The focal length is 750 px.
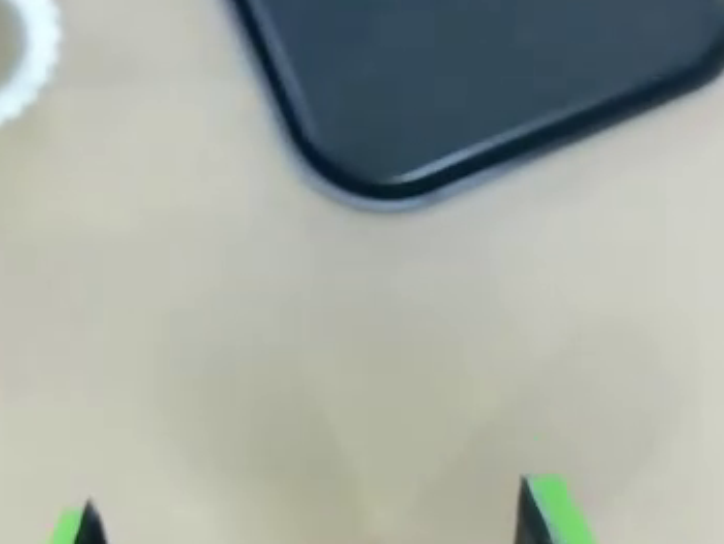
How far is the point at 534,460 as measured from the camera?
0.392 meters

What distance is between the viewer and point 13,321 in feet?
1.265

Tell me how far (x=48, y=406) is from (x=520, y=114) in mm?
297

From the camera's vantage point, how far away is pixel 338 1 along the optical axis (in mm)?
362

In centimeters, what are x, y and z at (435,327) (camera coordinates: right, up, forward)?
(3.8, -2.8, 38.4)

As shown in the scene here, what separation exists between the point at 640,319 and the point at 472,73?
0.154 m

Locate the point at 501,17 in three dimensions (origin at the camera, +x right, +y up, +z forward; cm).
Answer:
(7.2, 12.7, 36.2)

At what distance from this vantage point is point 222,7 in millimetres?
352

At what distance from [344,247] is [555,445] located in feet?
0.509

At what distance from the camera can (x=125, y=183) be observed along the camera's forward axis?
0.376 meters

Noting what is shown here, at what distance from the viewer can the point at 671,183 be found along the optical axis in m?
0.373

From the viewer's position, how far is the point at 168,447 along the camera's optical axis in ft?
1.288

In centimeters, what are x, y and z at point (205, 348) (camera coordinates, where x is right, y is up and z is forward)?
(-8.1, -4.0, 38.6)

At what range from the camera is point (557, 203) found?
0.375 meters

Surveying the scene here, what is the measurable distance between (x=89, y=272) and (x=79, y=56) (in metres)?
0.115

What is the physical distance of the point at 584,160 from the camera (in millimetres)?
372

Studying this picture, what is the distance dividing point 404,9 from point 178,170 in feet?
0.462

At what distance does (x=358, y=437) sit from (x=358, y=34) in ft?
0.678

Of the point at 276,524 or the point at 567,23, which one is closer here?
the point at 567,23
